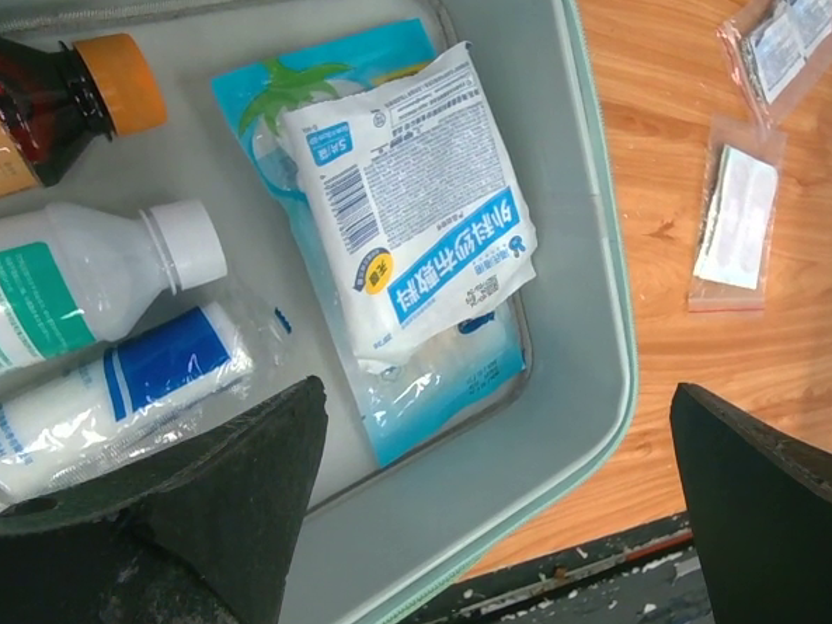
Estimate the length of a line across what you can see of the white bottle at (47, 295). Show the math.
Actual size ≈ 4.1 cm
Endpoints: (21, 215), (66, 351)
Apparent size = √((66 − 21)² + (351 − 215)²) = 143 px
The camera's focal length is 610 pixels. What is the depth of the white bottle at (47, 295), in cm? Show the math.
Depth = focal length × actual size / apparent size = 610 × 4.1 / 143 = 17.5 cm
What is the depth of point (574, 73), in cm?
22.6
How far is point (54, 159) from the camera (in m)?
0.174
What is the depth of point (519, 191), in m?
0.265
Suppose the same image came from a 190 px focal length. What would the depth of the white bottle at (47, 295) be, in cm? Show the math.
Depth = focal length × actual size / apparent size = 190 × 4.1 / 143 = 5.4 cm
